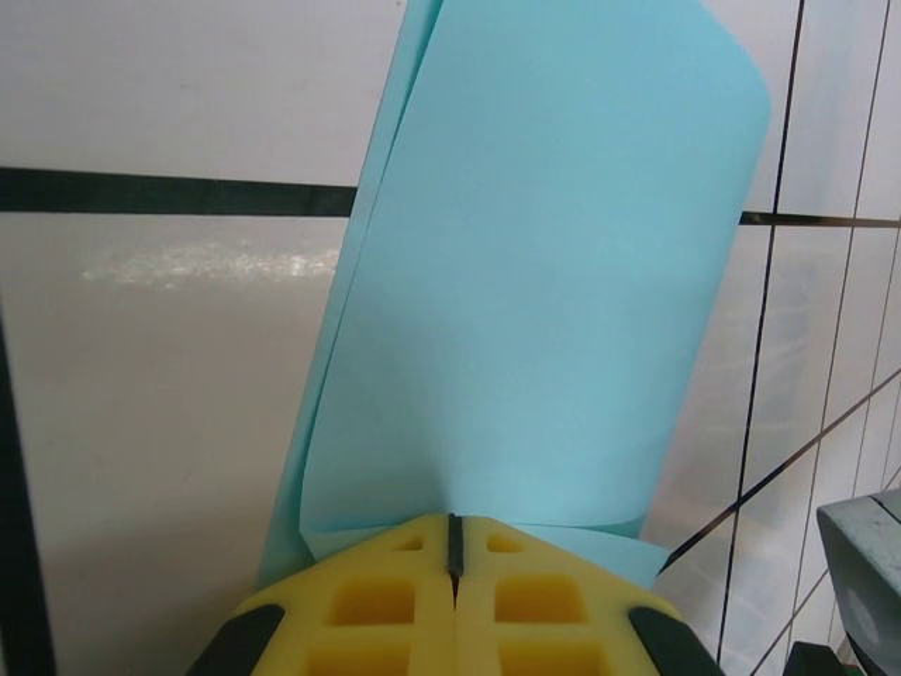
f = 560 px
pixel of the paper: (x=549, y=282)
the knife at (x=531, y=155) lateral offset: can't see any knife
